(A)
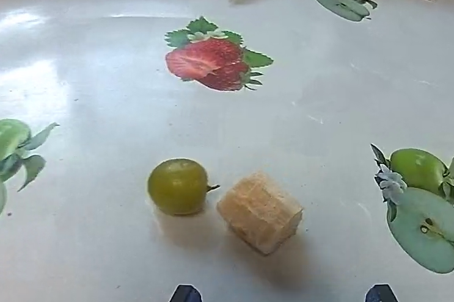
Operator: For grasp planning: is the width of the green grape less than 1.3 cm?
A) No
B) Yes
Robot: A) No
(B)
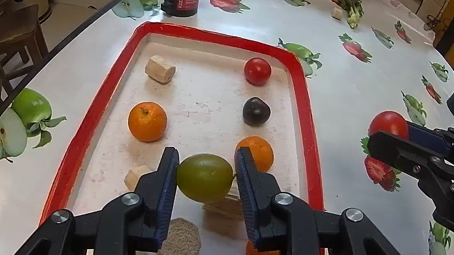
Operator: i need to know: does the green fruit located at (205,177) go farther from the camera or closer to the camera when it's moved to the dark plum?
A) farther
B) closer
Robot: A) farther
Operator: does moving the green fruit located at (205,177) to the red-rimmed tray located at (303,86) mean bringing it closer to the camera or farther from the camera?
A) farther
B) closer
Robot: A) farther
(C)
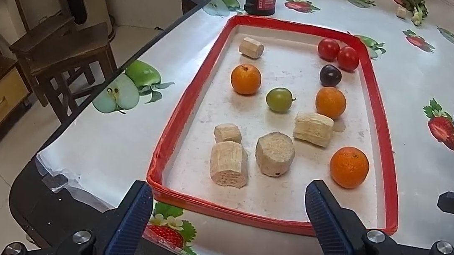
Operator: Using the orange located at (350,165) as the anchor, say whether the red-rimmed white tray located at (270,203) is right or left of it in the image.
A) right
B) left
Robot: B) left
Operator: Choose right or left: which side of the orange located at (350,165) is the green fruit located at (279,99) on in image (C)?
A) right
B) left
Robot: B) left
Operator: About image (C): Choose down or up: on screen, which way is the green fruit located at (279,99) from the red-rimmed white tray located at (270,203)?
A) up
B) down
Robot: A) up
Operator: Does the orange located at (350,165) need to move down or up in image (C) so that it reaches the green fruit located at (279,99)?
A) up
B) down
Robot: A) up
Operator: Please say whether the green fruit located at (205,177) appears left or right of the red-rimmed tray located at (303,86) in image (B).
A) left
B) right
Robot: A) left
